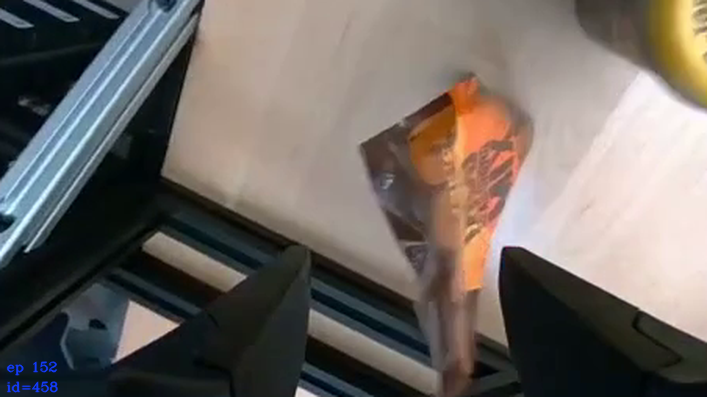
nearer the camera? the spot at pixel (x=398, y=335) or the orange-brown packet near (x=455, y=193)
the orange-brown packet near (x=455, y=193)
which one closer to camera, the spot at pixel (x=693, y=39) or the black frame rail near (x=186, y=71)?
the spot at pixel (x=693, y=39)
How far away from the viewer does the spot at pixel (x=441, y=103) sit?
roughly 13.8cm
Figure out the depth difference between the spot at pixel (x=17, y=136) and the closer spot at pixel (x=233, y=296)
roughly 18.2cm
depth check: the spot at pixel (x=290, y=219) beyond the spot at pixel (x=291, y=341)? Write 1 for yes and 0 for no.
1
